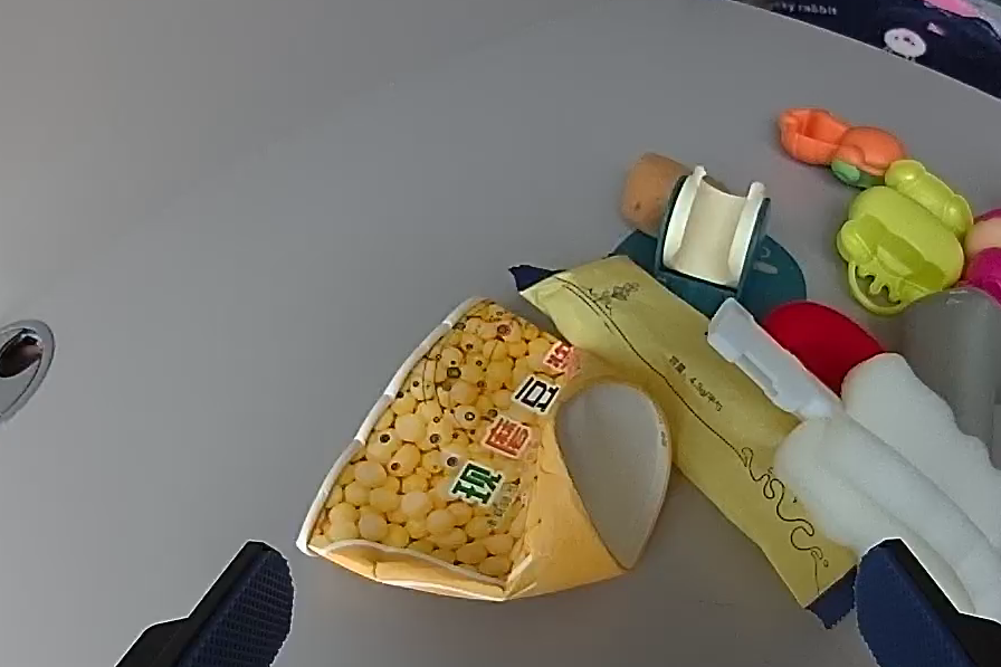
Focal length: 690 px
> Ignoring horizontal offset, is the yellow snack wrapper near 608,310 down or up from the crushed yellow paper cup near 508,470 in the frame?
up
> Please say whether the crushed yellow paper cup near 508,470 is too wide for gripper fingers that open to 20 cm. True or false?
false
